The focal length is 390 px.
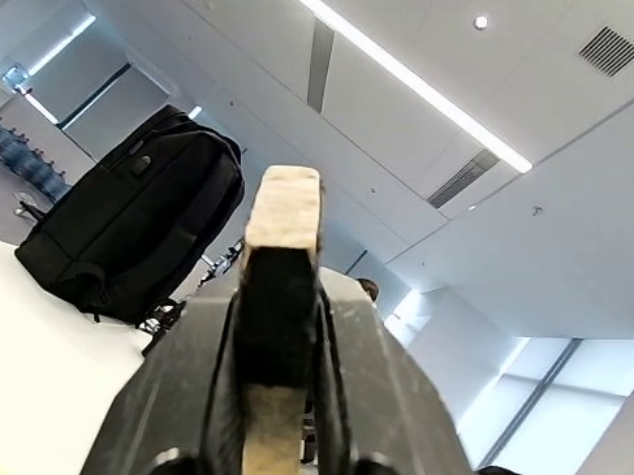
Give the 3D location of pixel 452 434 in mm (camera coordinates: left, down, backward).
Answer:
(-19, 28, -57)

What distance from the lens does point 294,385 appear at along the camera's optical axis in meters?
0.073

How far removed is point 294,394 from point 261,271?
2.7 centimetres

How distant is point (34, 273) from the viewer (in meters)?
0.668

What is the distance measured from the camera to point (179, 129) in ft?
2.499

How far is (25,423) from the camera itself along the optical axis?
35.3cm

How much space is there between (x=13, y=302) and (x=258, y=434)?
0.624 meters

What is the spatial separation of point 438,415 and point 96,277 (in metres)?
0.763

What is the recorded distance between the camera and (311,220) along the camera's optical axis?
0.070m

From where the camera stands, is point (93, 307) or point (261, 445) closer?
point (261, 445)

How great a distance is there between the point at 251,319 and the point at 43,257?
0.774 m

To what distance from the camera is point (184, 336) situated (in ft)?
0.222

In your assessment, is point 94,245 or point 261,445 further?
point 94,245

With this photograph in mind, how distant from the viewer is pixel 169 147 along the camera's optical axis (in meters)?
0.731

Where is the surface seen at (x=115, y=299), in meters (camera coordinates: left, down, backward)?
(0.397, 0.123, -0.746)

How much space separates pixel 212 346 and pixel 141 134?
782 mm

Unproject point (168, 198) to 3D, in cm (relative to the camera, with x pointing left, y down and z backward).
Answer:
(28.2, -7.4, -73.7)

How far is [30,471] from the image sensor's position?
310 mm

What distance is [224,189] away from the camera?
814 millimetres

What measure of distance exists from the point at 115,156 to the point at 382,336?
2.588 feet
